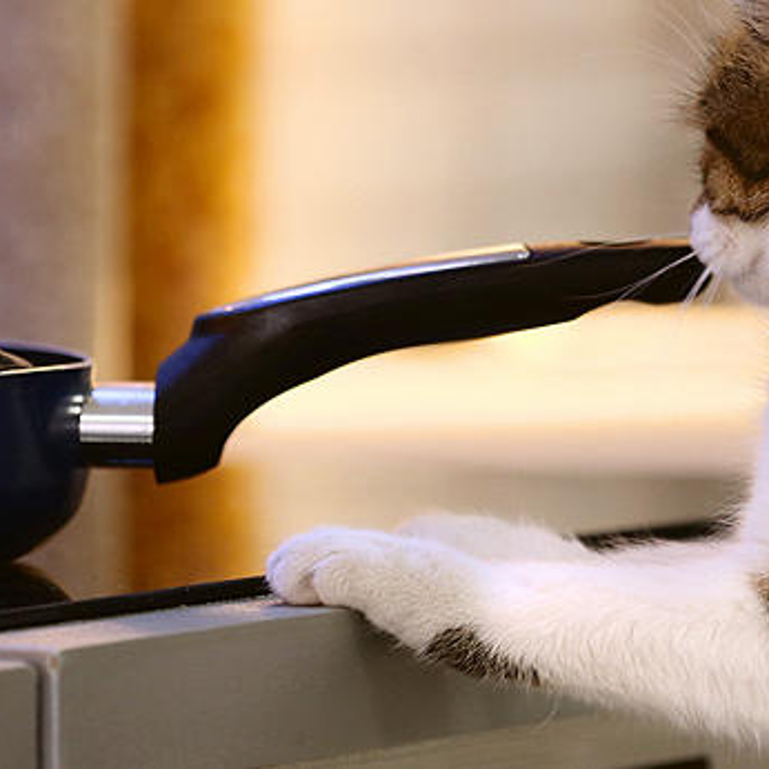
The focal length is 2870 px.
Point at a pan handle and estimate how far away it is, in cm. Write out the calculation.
Pixel: (390, 321)
Edge pixels: (156, 396), (683, 241)
Span in the image = √((683 − 156)² + (396 − 241)²) = 549 px
True span ≈ 16.9 cm
Depth = focal length × true span / span in the image = 2870 × 16.9 / 549 = 88.3 cm
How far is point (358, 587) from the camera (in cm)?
80.1
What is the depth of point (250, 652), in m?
0.769
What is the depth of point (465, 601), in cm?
81.6
